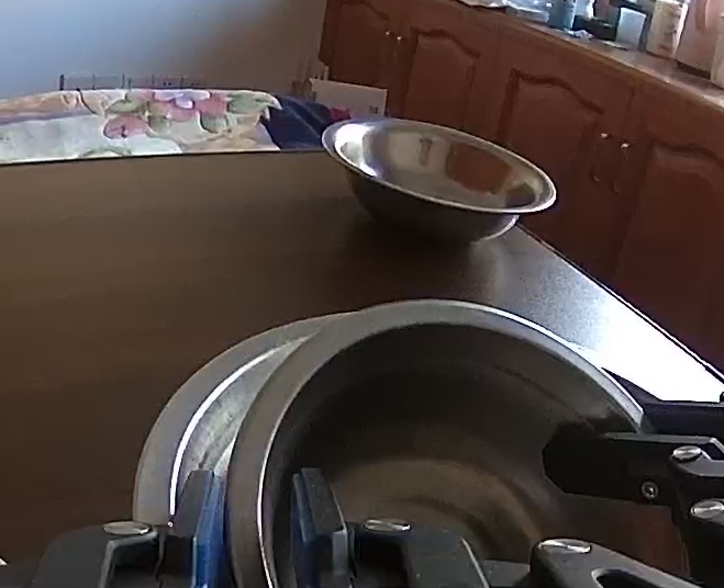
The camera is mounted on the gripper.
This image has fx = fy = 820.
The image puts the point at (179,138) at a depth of 1.29 m.
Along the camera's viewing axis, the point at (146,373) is 0.29 m out.
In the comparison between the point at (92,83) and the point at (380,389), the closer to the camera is the point at (380,389).
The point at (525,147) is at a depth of 1.68 m.
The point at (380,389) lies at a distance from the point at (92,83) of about 2.08 m.
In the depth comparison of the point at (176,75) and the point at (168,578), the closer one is the point at (168,578).
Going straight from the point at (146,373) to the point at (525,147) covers 1.49 m.
